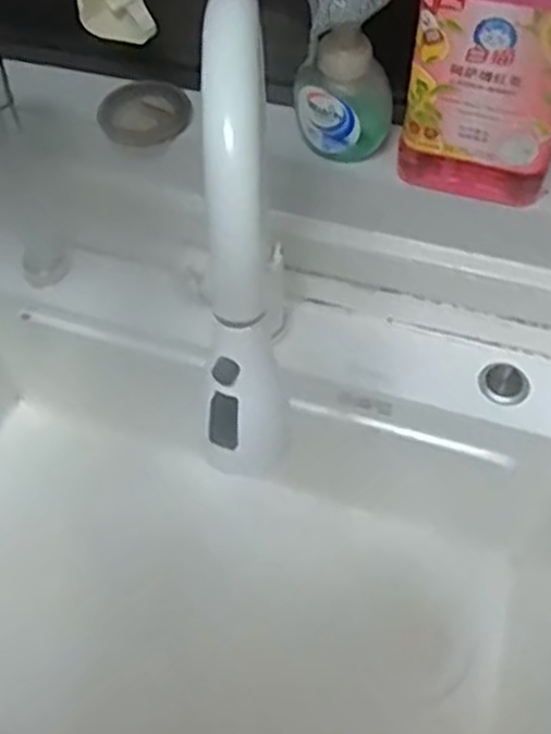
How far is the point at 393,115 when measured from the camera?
65.8 cm

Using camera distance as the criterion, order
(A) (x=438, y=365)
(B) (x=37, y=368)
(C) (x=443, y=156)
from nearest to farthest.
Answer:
(C) (x=443, y=156) < (A) (x=438, y=365) < (B) (x=37, y=368)

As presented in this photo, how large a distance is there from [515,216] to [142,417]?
1.357 ft

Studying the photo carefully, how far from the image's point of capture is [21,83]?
77.6cm

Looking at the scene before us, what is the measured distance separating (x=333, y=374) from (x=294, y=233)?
0.130 m

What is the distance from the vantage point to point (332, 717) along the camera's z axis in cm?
78.6

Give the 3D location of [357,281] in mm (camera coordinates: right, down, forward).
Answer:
(75, -80, 758)

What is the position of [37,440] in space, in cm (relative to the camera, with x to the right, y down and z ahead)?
(-24.2, 7.2, 84.5)

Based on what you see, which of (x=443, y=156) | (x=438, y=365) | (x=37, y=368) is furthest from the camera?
(x=37, y=368)

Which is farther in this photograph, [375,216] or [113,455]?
[113,455]

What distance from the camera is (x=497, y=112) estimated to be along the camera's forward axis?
57.7 centimetres

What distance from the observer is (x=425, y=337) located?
73.2 cm

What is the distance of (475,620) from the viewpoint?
30.58 inches

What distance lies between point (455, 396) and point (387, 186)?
0.666 feet

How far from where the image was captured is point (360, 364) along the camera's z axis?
719mm

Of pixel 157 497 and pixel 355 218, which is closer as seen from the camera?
pixel 355 218

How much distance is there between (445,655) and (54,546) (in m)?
0.381

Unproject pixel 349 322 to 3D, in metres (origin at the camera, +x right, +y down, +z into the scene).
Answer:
(0.064, -0.041, 0.731)

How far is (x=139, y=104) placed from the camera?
2.391ft

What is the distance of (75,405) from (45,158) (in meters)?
0.252

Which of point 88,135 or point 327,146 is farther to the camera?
point 88,135

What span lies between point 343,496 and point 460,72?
0.443 meters

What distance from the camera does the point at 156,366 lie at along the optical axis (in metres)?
0.833
